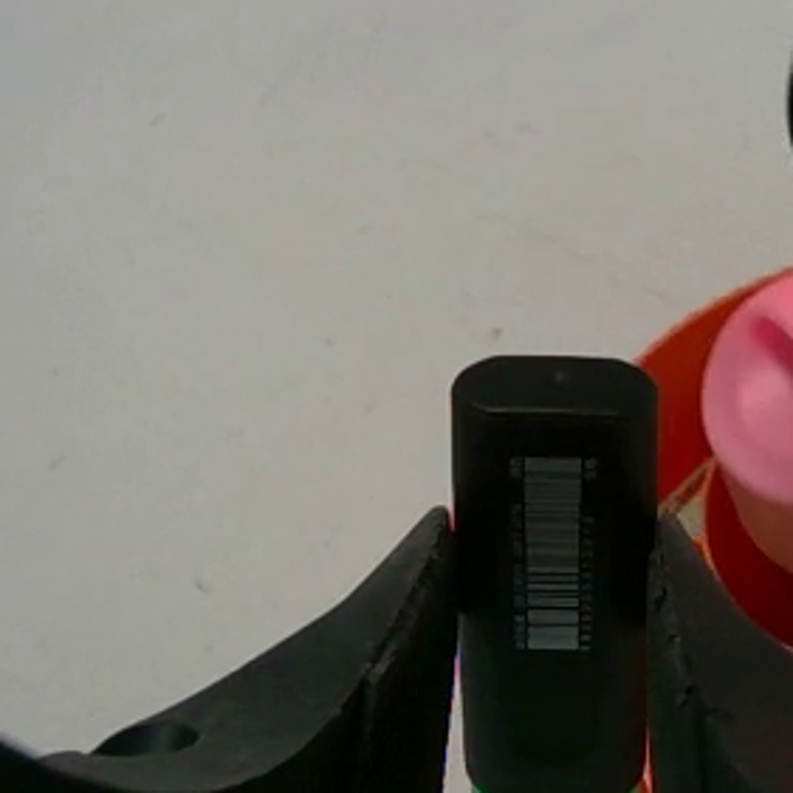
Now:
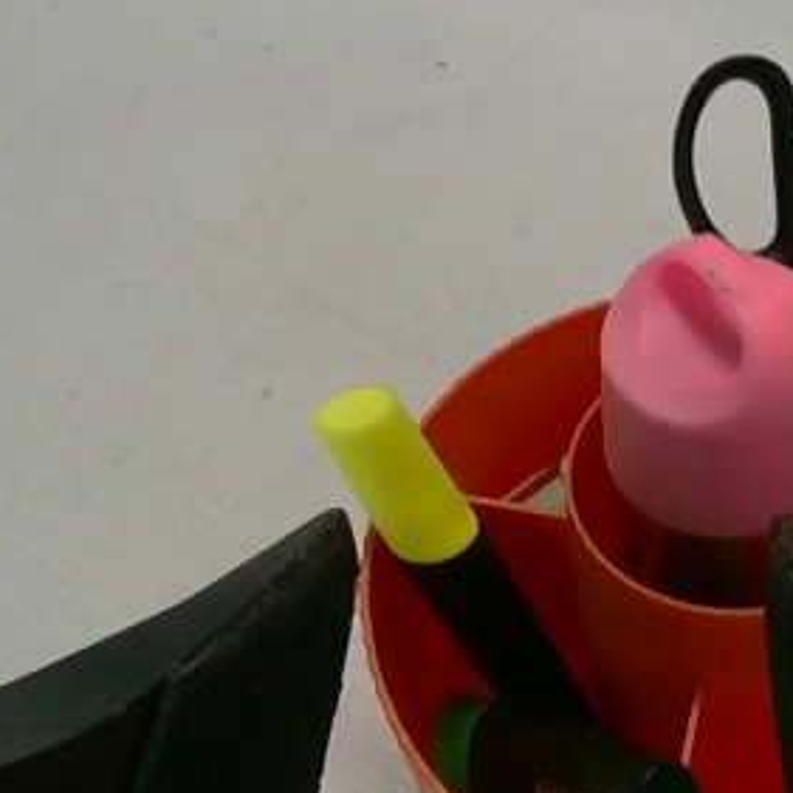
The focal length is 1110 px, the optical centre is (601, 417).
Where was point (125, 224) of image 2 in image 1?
[369, 164]
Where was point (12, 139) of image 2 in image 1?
[272, 84]
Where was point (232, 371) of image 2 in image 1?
[466, 311]
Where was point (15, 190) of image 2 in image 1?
[276, 137]
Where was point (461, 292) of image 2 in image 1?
[681, 213]
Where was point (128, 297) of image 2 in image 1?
[374, 240]
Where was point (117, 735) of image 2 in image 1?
on the gripper
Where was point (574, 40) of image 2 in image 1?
out of view
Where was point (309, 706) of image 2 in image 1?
on the gripper
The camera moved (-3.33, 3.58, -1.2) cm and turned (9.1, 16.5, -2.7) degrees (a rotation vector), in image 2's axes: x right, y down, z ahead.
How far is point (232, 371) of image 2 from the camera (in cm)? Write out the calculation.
Same point in image 1: (466, 311)
Lens distortion: small
Corrected for the turn = (466, 311) rotated by (-9.1, -16.5, 2.7) degrees = (122, 473)
Parallax in x = 122 - 232 = -110 px
Pixels from centre = 122 - 601 = -479 px
Depth = (focal length * move right - pixels from centre * move ahead) / parallax = (1110 * (-3.33) - (-479) * (-1.2)) / (-110) = (-3696.3 - 574.8) / (-110) = -4271.1 / (-110) = 38.8 cm
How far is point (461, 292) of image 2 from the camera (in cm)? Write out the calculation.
Same point in image 1: (681, 213)
Lens distortion: small
Corrected for the turn = (681, 213) rotated by (-9.1, -16.5, 2.7) degrees = (364, 387)
Parallax in x = 364 - 461 = -97 px
Pixels from centre = 364 - 601 = -237 px
Depth = (focal length * move right - pixels from centre * move ahead) / parallax = (1110 * (-3.33) - (-237) * (-1.2)) / (-97) = (-3696.3 - 284.4) / (-97) = -3980.7 / (-97) = 41.0 cm
